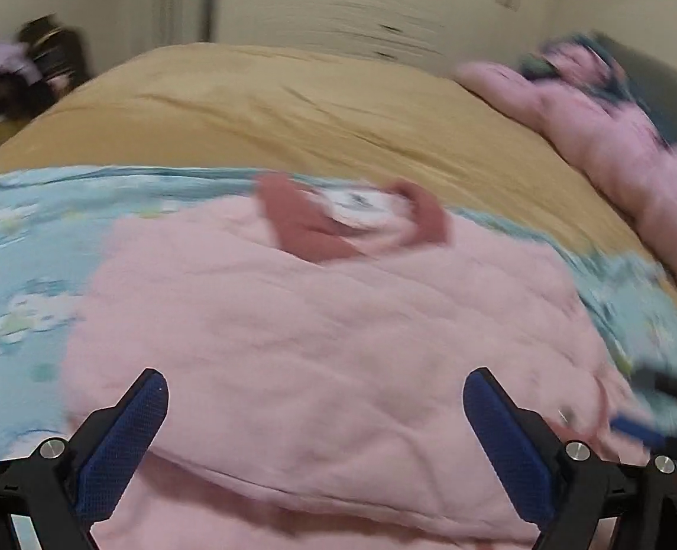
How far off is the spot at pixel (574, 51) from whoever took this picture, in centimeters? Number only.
107.8
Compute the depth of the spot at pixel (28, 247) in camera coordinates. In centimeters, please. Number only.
31.0
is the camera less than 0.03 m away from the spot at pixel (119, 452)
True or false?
False
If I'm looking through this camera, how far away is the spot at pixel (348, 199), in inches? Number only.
17.2
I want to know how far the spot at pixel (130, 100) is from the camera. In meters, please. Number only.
0.673
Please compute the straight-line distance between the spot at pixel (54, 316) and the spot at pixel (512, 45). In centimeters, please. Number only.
303.9
